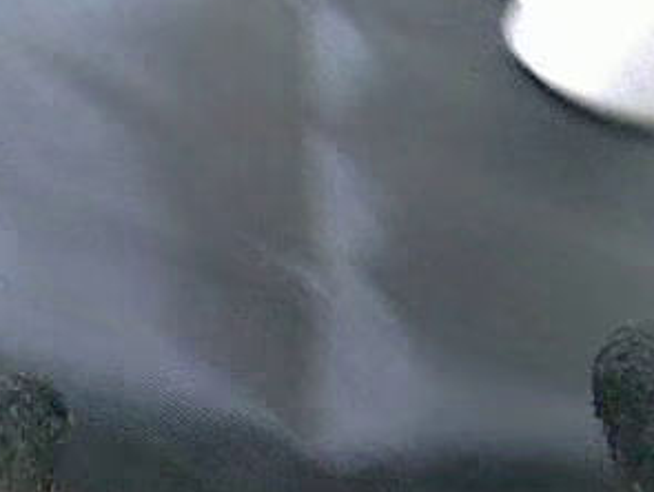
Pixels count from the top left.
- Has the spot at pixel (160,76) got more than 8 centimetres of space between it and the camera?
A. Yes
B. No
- A
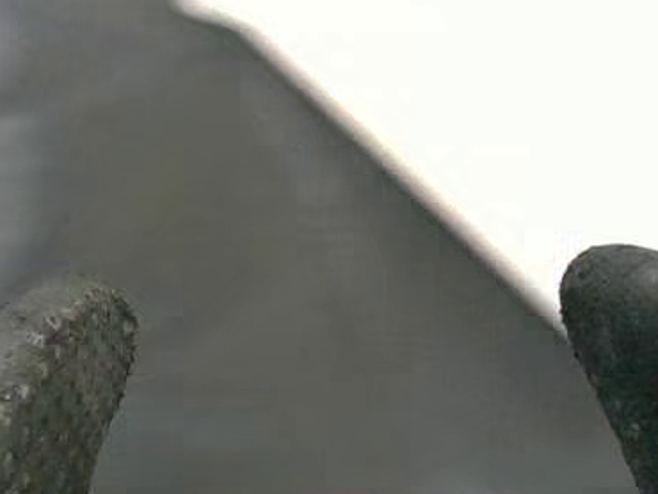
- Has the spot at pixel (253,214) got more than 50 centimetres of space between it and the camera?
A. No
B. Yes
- A
